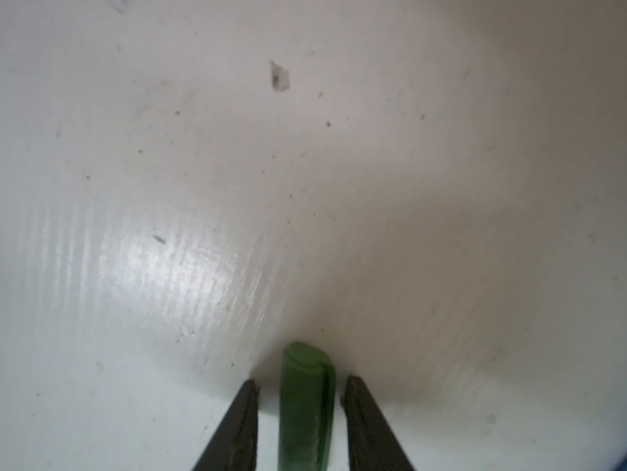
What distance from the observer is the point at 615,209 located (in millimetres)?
83

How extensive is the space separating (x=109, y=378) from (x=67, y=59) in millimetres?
87

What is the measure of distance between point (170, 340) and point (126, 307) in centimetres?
1.6

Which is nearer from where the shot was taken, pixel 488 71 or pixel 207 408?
pixel 488 71

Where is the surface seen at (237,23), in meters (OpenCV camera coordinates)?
(-0.018, -0.046, 0.066)

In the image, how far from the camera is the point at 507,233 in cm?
8.4

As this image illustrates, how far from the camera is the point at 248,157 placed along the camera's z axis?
0.075 metres

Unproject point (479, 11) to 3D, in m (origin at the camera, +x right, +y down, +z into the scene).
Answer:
(0.038, -0.049, 0.068)

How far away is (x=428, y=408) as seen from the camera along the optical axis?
3.99 inches

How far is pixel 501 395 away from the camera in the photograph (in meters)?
0.100

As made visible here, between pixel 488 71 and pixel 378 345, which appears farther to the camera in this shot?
pixel 378 345

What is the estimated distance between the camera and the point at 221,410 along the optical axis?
0.324 ft

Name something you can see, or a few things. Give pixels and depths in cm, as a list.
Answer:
- green cap [302,428]: 9.1 cm
- table [102,203]: 7.6 cm

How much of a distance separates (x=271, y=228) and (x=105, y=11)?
0.061 metres

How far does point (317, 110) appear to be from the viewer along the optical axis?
0.072 meters

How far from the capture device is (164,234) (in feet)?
0.261

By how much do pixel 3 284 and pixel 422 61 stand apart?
0.128 m
